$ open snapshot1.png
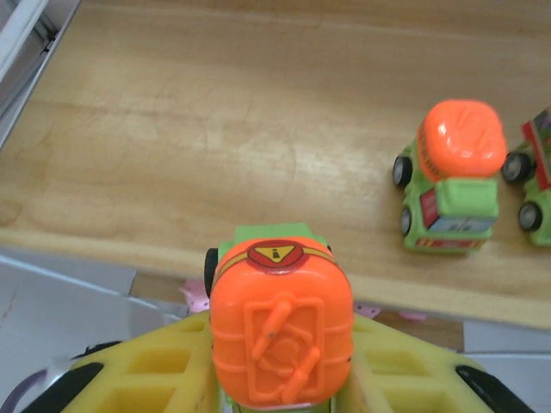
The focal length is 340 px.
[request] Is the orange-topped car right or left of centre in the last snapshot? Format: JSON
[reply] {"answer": "right"}
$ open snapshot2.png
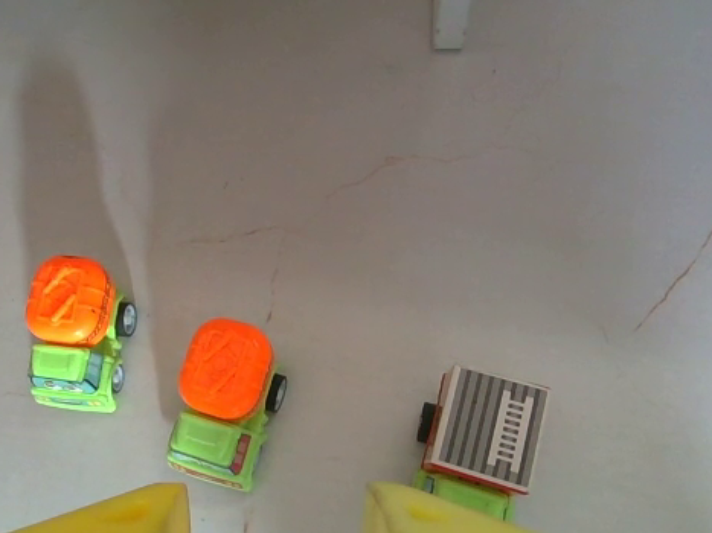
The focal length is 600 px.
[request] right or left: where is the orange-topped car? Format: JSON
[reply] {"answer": "left"}
